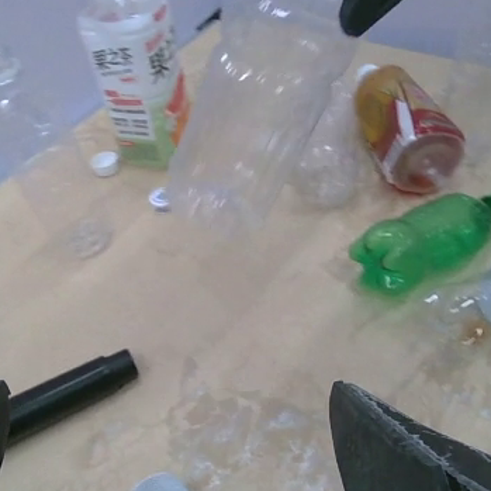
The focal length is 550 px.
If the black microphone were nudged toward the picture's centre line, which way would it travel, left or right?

right

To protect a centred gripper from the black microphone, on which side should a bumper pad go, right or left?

left

